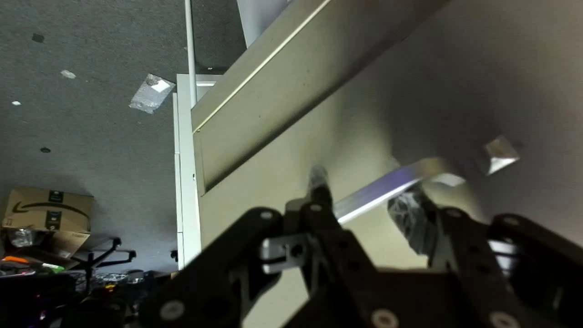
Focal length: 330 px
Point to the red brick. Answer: The camera can't see the red brick from here.
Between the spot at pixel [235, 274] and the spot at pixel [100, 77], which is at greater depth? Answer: The spot at pixel [100, 77] is the farther one.
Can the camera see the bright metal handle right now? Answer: yep
